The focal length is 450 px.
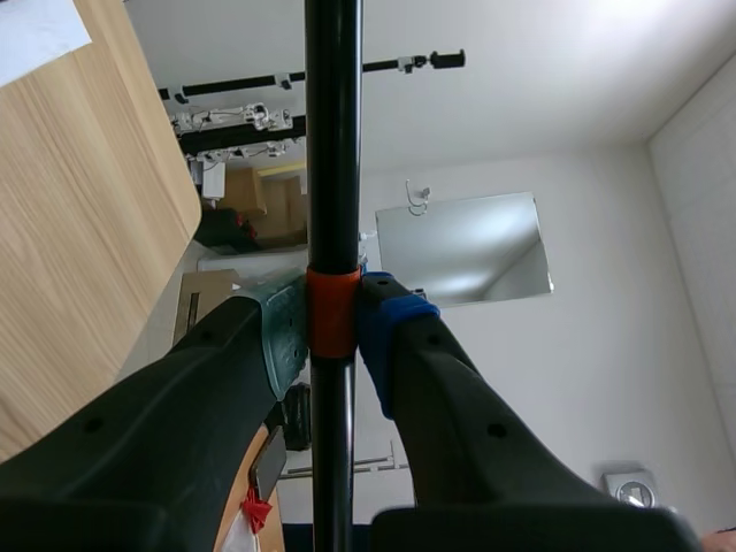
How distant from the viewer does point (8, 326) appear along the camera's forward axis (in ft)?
1.00

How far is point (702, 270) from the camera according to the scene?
218.8 centimetres

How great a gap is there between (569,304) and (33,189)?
243.6 centimetres

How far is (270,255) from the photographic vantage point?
89.68 inches

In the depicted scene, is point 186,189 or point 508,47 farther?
point 508,47

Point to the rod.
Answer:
[334,137]

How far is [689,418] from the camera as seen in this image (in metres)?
2.23

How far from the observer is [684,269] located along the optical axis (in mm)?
2320

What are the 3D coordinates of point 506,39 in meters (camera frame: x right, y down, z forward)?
(0.484, -0.863, 1.643)

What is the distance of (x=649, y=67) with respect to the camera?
184.4 cm

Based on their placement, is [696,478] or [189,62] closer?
[189,62]

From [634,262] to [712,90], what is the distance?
87.4cm

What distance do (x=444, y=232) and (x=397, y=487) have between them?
1377 millimetres

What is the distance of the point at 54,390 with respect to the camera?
33.8cm

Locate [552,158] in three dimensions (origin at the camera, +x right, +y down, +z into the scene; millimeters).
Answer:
(1003, -653, 2532)

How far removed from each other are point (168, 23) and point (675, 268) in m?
2.57

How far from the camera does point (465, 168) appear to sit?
2.57 metres

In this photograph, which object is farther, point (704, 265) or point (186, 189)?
point (704, 265)
